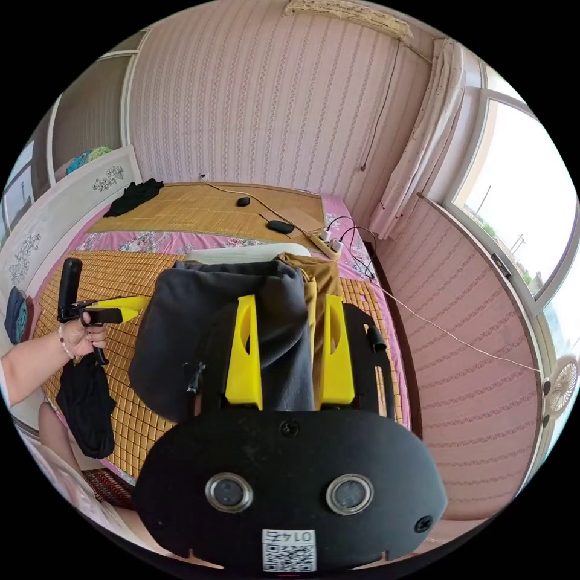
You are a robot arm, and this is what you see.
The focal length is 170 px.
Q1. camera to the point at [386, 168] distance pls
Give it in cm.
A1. Approximately 110.3 cm.

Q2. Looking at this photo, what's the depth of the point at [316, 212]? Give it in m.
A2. I'd estimate 1.113 m.

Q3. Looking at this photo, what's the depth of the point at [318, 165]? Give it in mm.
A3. Roughly 1203 mm from the viewpoint.

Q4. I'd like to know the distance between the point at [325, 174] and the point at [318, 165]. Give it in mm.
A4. Around 106 mm, point to point.

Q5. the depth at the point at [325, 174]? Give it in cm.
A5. Estimated at 126.3 cm.

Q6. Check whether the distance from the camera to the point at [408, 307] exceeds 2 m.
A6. nope

